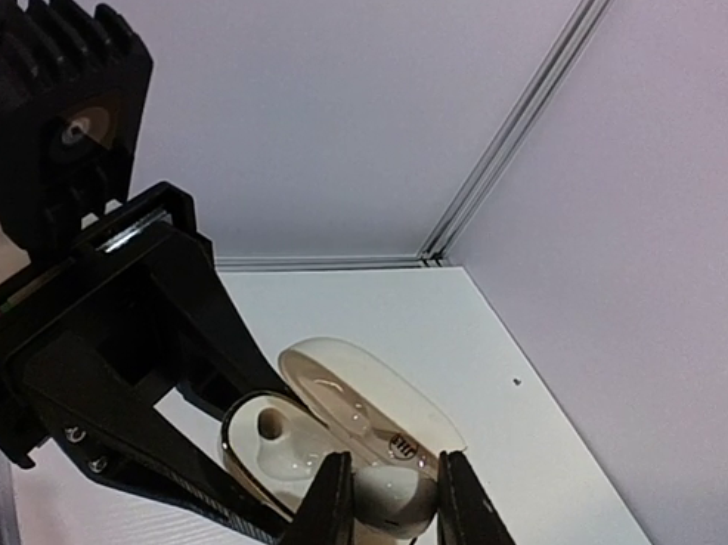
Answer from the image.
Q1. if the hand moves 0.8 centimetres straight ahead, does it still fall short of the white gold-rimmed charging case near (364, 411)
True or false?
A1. true

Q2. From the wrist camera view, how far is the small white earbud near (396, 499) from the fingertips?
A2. It's 1.3 centimetres.

